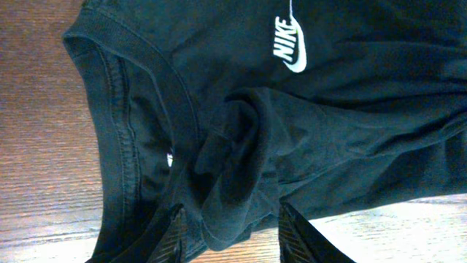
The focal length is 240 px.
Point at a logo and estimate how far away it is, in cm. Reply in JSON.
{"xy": [289, 39], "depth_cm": 16.3}
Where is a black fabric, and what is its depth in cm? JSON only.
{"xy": [334, 137], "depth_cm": 16.9}
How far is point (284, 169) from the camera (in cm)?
16.6
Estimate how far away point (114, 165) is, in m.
0.152
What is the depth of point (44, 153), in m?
0.151
